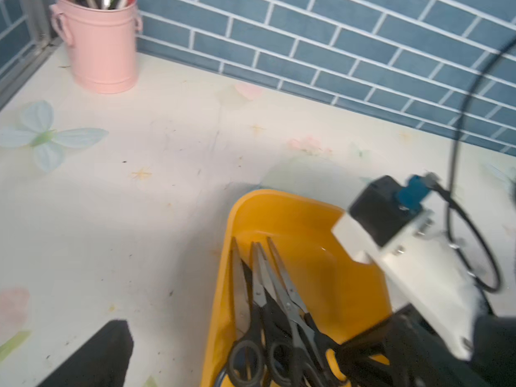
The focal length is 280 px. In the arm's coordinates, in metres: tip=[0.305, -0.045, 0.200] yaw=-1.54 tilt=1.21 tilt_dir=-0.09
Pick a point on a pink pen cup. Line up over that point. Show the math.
Pink pen cup: at (97, 33)
Where the gripper would land: (188, 383)
Offset right in the image ~ -0.179 m
Offset up in the image ~ 0.331 m
Image right, in the arm's axes = (cos(yaw), sin(yaw)) = (cos(-1.54), sin(-1.54)) = (0.031, -1.000)
Image up, in the arm's axes = (-sin(yaw), cos(yaw)) = (1.000, 0.031)
Move = offset right * image right + offset up * image up = -0.179 * (0.031, -1.000) + 0.331 * (1.000, 0.031) = (0.325, 0.189) m
New position = tip + move = (0.305, -0.045) + (0.325, 0.189) = (0.630, 0.144) m
Length of the move = sqrt(0.325**2 + 0.189**2) = 0.376 m
Already lined up (within 0.02 m)? 0.376 >= 0.02, so no
